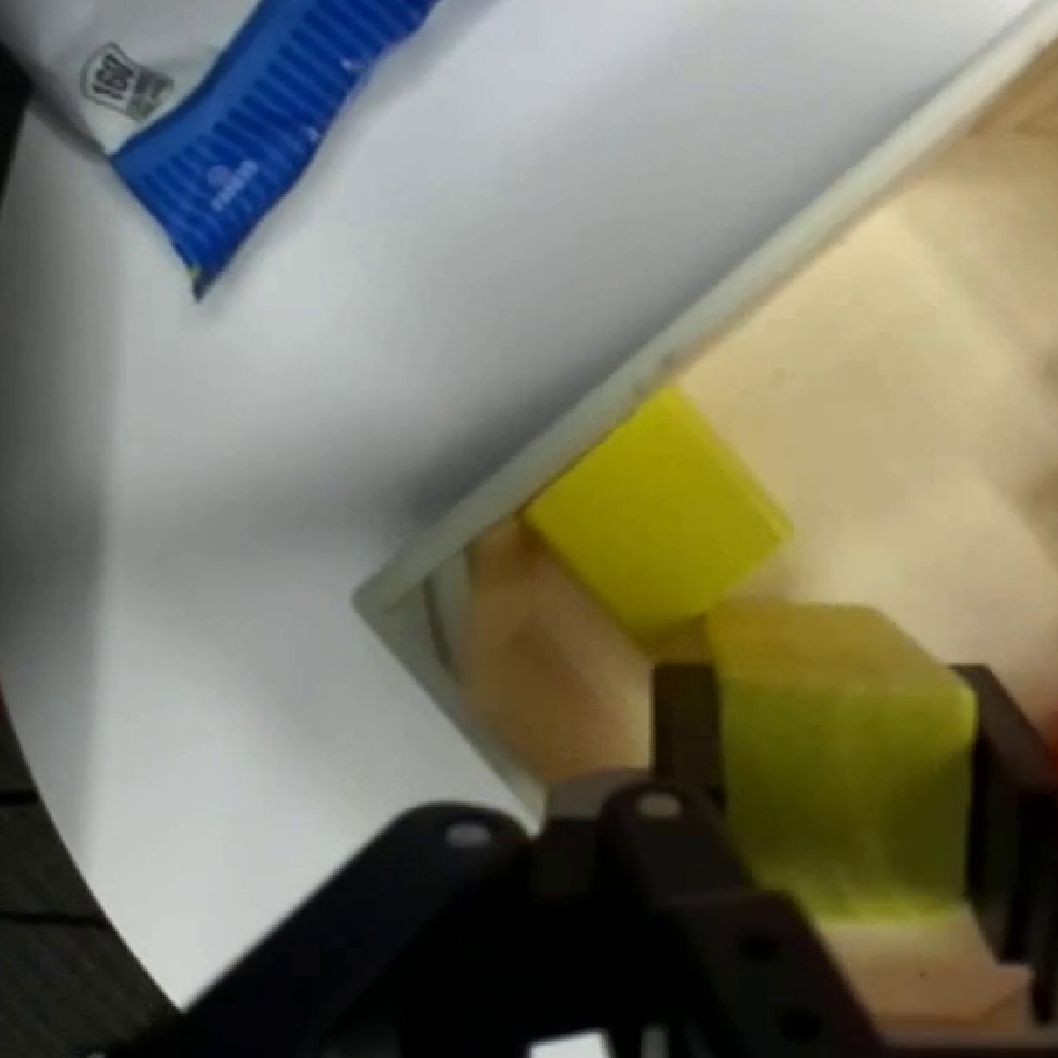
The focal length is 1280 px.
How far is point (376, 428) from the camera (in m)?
0.226
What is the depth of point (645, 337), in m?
0.219
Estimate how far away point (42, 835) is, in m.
1.093
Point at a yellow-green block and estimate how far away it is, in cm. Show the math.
Position in the image: (660, 522)
Edge pixels: (585, 586), (734, 456)
Size in pixels = √((734 - 585)² + (586 - 456)²) = 198 px
Real size ≈ 3.0 cm
Distance = focal length × real size / size in pixels = 1280 × 3.0 / 198 = 19.4 cm
